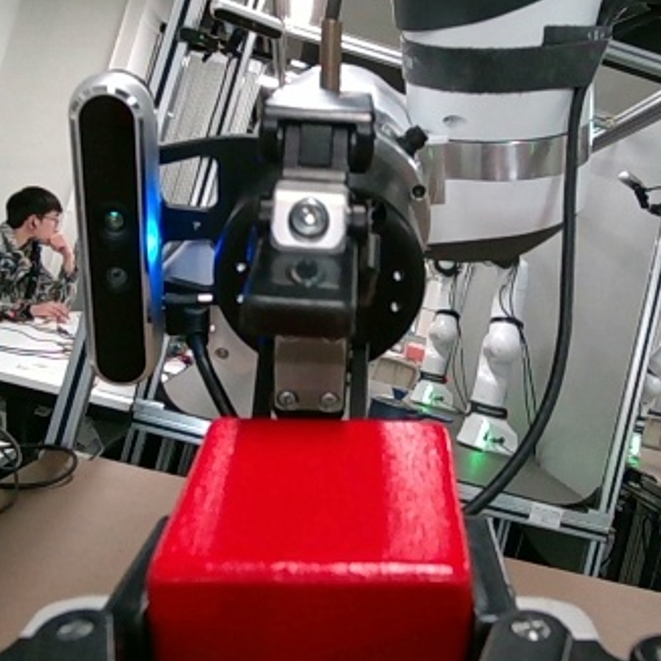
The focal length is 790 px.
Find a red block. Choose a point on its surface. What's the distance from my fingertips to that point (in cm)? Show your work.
Where the fingertips would meet: pixel (322, 557), depth ≈ 16.4 cm
Red block: pixel (310, 595), depth ≈ 10.8 cm
Ahead = object depth − fingertip depth = 10.8 − 16.4 = -5.6 cm
Right of the fingertips ≈ 0.2 cm
Down from the fingertips ≈ -1.6 cm
Distance = √(ahead² + right² + down²) = √((-5.6)² + 0.2² + (-1.6)²) = 5.8 cm
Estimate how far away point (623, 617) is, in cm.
112.4
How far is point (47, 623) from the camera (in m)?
0.115
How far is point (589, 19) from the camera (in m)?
0.367
